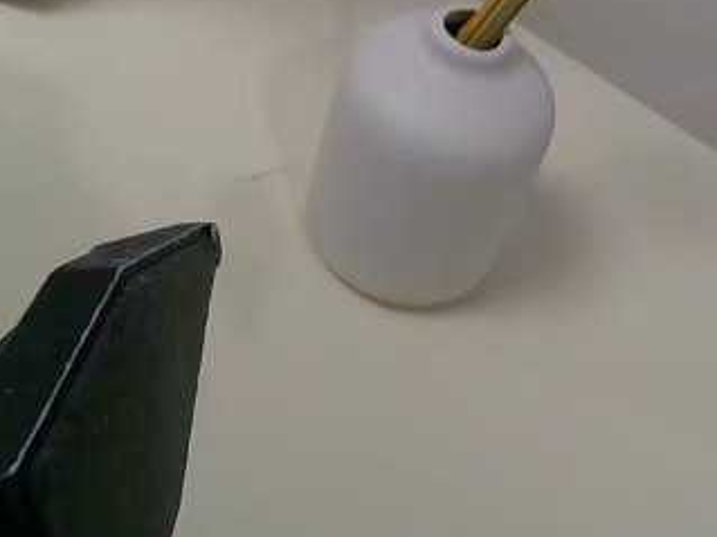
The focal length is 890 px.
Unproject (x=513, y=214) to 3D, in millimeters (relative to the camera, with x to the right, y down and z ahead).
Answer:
(48, -17, 270)

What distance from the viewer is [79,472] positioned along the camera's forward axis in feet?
0.222

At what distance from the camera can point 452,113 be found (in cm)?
24.8

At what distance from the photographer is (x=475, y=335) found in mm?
310

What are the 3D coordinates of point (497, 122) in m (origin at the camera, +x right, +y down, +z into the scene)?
(0.040, -0.042, 0.249)

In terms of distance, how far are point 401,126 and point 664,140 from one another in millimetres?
204

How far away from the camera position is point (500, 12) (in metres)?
0.242

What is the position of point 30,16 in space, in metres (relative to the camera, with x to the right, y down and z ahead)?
(-0.134, -0.103, 0.363)

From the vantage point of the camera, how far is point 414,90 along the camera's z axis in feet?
0.829

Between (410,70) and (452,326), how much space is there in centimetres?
9.7

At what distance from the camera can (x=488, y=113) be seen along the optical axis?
24.9 cm

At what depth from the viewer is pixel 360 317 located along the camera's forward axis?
0.307 m

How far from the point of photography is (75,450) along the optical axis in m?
0.067

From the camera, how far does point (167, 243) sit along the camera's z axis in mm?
89
